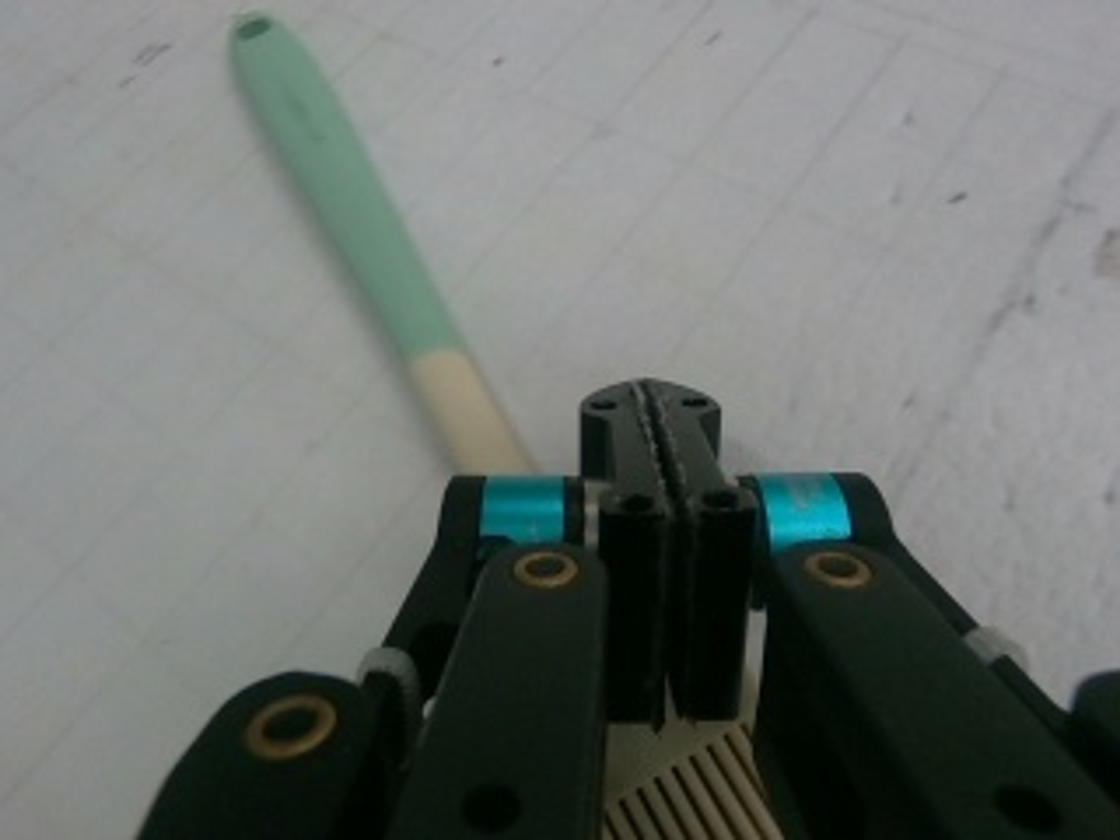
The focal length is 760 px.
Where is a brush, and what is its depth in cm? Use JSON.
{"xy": [355, 211], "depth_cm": 14.5}
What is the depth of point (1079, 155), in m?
0.132
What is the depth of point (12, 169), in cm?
16.3
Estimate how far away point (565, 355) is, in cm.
12.6
